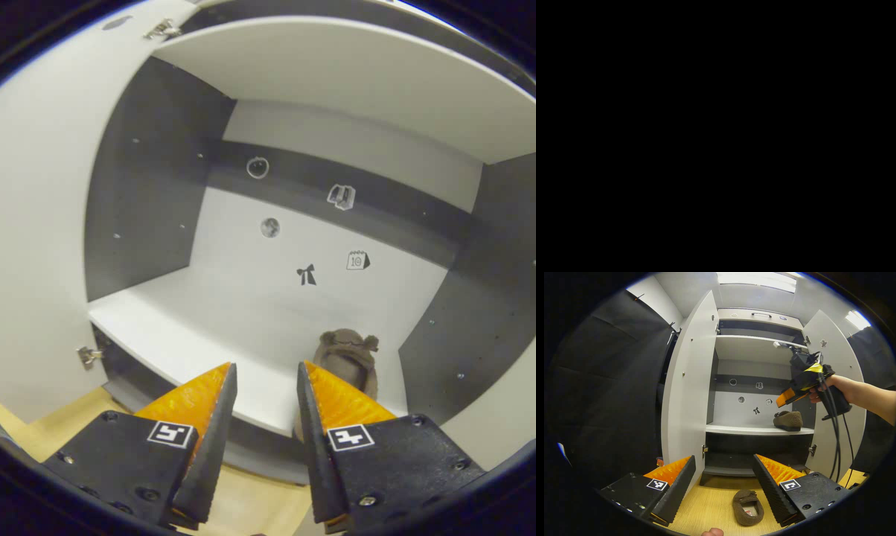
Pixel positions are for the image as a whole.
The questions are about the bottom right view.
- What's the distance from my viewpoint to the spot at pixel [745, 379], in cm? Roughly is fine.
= 71
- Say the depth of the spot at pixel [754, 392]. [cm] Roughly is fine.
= 70
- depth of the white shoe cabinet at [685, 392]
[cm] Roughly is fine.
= 24
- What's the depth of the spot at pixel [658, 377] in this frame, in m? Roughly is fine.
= 0.89
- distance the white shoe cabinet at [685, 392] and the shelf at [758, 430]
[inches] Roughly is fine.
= 13
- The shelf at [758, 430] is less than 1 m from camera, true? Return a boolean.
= True
